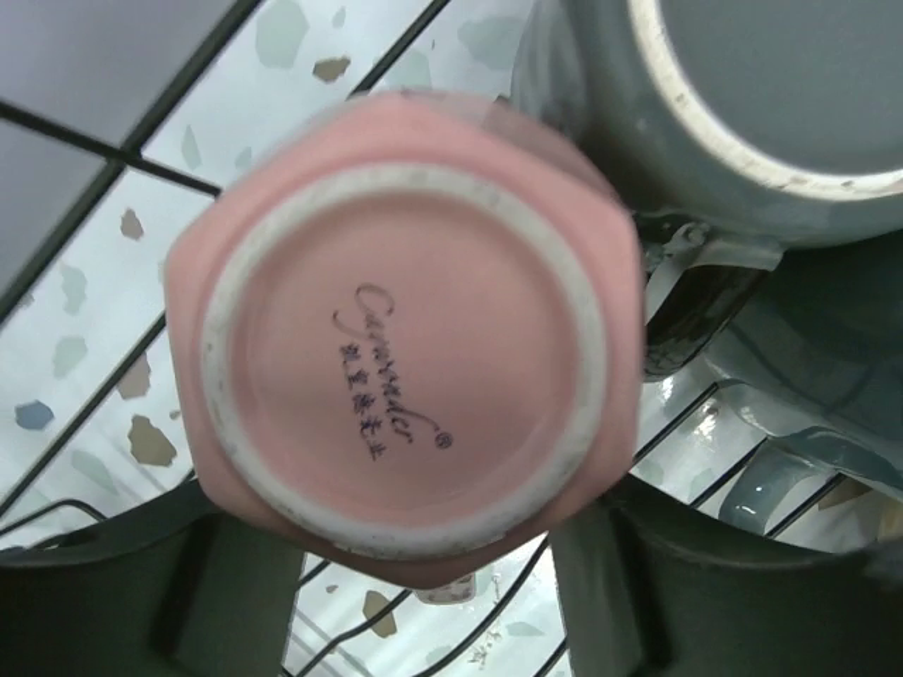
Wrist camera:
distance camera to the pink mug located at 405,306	6 centimeters
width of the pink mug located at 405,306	6 centimeters
